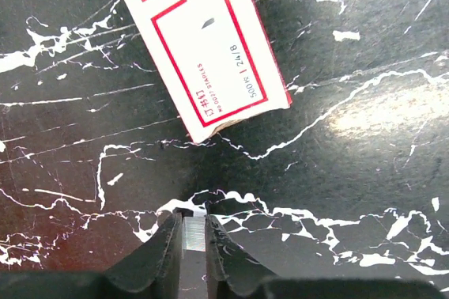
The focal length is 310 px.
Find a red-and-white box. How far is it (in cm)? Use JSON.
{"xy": [205, 39], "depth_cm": 10.4}
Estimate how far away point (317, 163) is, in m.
0.127
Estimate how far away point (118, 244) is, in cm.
17.3
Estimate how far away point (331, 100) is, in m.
0.115
